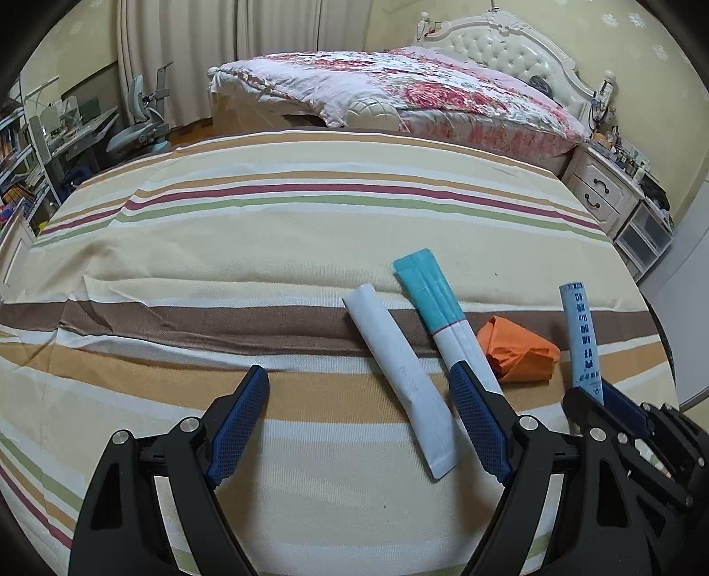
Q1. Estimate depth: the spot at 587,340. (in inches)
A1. approx. 4.4 inches

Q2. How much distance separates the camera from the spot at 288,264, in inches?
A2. approx. 6.2 inches

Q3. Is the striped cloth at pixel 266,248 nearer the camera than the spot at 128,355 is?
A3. no

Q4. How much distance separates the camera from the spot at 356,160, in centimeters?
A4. approx. 23.9 centimeters

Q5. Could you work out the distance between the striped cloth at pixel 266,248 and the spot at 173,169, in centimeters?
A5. approx. 19.9 centimeters

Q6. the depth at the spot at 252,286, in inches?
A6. approx. 5.7 inches

